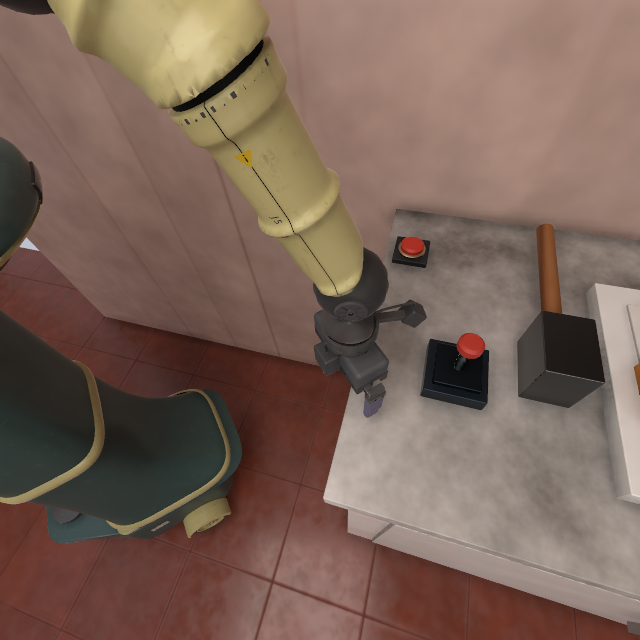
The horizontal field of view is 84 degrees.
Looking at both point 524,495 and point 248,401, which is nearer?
point 524,495

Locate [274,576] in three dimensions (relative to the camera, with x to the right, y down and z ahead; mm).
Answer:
(-148, 834, 1158)

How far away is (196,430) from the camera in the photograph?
111.3 centimetres

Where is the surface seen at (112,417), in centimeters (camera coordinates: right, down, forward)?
(-49.2, 23.1, 84.4)

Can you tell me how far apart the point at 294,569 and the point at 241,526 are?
0.745 feet

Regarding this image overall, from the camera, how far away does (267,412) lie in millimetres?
1469

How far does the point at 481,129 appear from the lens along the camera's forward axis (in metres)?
0.609

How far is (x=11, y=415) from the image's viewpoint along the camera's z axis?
0.556 m

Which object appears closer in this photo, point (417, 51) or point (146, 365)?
point (417, 51)

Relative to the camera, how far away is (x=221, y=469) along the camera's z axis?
1081 mm

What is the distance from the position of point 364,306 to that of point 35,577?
158.7cm

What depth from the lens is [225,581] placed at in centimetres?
115.9

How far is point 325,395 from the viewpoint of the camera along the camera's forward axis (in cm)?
149.4

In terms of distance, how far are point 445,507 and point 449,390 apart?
0.153m

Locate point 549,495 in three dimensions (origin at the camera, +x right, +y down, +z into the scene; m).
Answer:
(0.296, 0.226, 0.459)

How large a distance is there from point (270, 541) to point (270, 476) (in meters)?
0.207

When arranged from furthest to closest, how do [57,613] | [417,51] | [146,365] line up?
[146,365] → [57,613] → [417,51]

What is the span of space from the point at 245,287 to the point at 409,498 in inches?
35.71

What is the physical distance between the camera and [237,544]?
121.4 centimetres

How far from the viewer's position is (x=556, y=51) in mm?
500

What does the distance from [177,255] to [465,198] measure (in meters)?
0.890

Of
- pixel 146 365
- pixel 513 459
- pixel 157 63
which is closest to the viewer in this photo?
pixel 157 63

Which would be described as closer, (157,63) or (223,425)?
(157,63)
